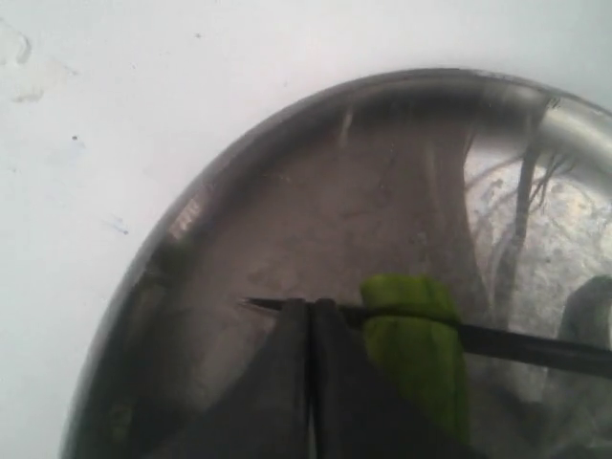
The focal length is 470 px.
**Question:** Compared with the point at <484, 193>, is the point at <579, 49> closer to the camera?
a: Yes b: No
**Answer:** b

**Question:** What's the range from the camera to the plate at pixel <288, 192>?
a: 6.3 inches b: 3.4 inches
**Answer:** a

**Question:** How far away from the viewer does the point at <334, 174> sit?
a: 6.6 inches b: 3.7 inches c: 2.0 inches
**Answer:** a

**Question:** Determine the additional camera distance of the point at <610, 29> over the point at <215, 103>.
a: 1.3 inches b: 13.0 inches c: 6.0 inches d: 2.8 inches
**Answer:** d

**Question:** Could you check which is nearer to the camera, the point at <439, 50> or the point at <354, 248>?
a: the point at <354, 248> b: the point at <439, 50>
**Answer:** a

